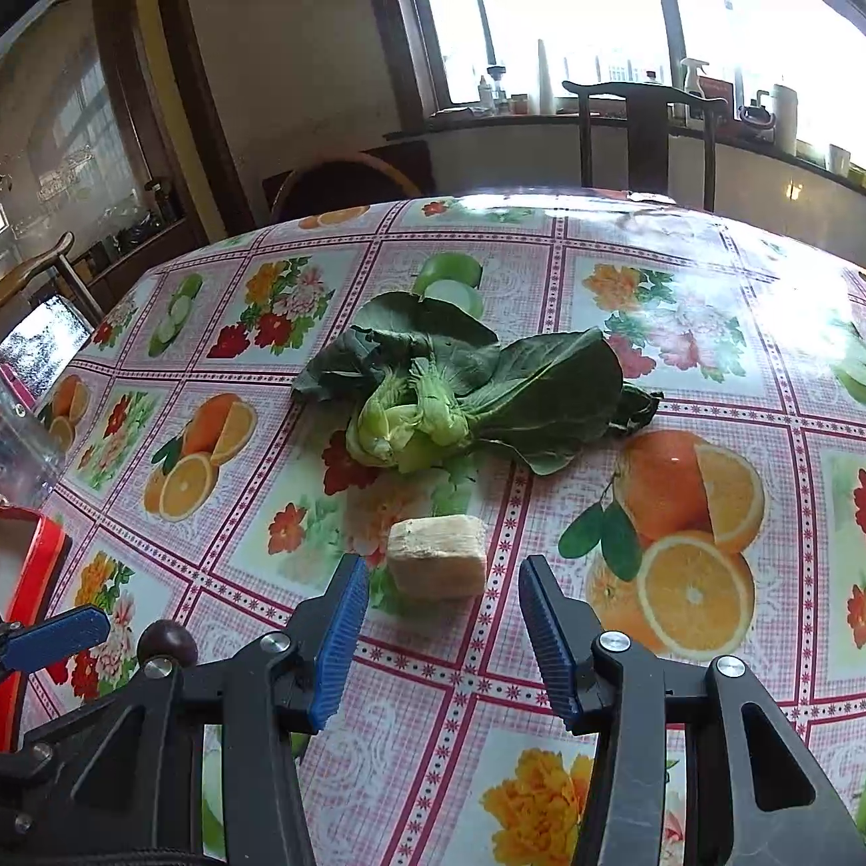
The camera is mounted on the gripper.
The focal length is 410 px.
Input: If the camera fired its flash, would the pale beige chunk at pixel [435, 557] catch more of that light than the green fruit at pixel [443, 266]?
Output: yes
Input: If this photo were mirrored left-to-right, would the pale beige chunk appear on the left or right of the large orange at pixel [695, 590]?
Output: right
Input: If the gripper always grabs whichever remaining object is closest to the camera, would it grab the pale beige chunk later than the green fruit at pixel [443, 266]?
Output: no
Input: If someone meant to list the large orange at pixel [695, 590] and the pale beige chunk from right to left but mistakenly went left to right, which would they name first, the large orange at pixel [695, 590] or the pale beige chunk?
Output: the pale beige chunk
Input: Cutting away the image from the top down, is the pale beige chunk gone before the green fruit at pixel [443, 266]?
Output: no
